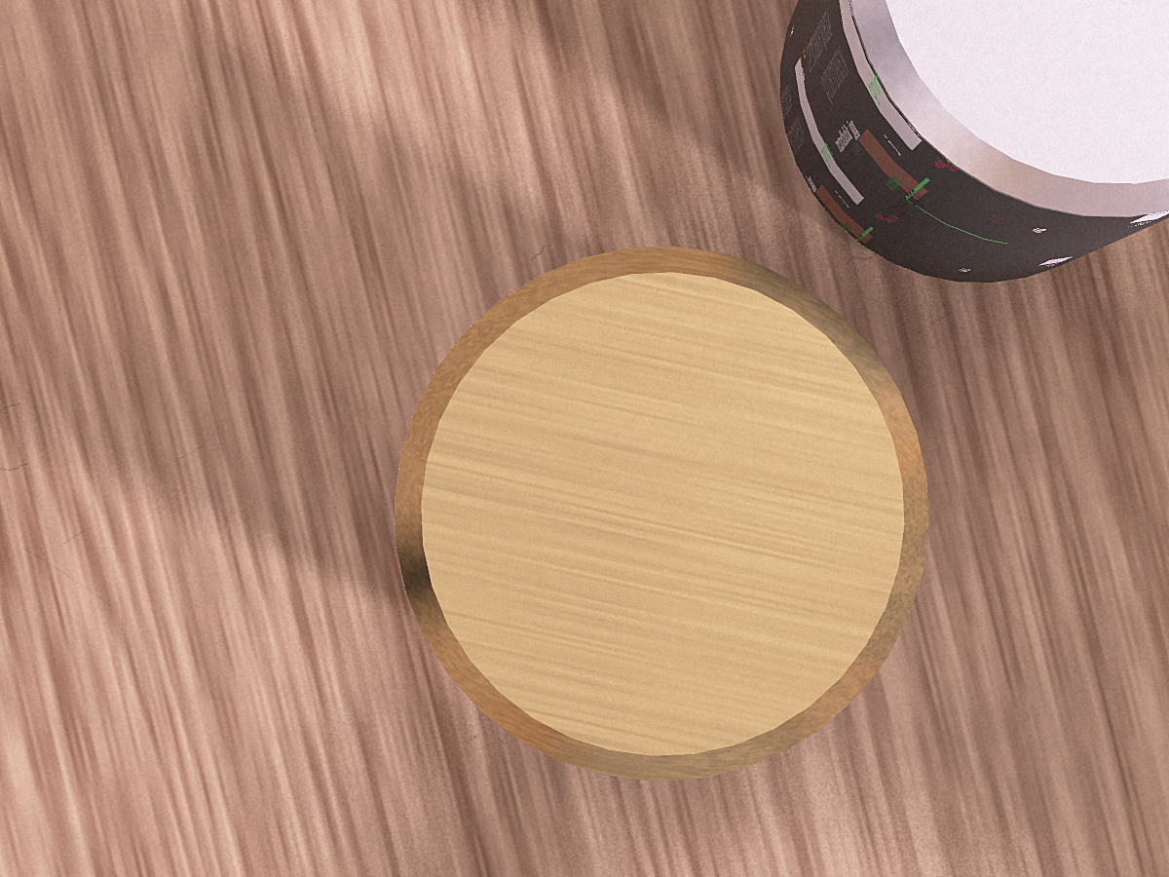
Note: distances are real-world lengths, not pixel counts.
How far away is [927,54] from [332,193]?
0.14m

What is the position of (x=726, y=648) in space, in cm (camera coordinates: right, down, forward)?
(1.9, 2.9, 29.2)

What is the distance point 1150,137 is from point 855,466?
6.0 cm

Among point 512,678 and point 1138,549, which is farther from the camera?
point 1138,549

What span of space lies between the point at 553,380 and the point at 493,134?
122mm

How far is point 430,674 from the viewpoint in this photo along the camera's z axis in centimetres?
40.2

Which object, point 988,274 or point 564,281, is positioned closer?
point 564,281

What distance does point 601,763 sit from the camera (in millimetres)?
294

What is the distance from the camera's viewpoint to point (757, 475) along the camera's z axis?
0.958 ft

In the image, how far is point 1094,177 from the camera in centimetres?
29.3

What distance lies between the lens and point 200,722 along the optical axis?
0.40 m

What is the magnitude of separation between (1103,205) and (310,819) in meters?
0.19

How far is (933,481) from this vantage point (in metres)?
0.40

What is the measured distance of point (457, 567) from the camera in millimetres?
292

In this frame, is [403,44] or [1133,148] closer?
[1133,148]

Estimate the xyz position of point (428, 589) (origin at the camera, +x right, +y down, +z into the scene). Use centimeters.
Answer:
(-2.1, 2.1, 29.3)

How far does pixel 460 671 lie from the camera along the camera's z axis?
0.964 ft

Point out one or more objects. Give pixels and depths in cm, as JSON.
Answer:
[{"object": "can", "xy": [661, 514], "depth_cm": 29.2}]
